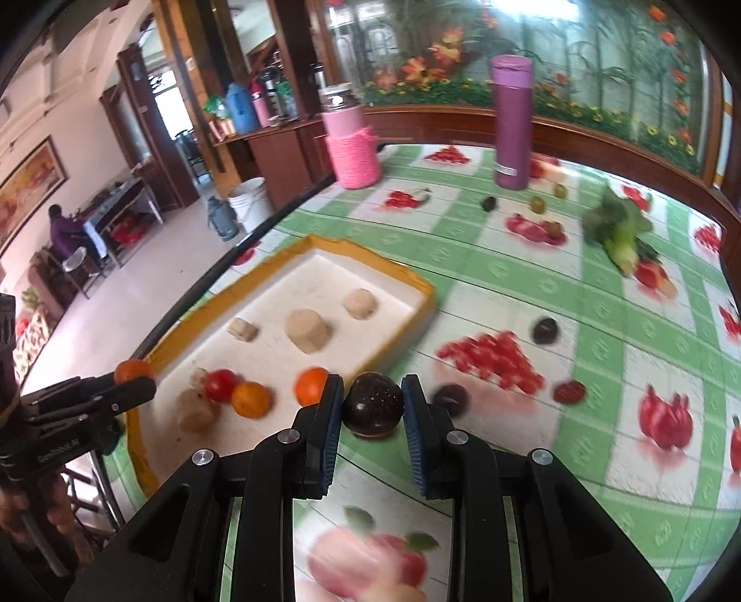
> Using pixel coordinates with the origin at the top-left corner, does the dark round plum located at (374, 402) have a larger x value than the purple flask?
No
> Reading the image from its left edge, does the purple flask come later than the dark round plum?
Yes
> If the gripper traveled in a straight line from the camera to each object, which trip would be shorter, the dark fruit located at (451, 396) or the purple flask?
The dark fruit
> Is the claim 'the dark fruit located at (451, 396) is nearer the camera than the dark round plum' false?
Yes
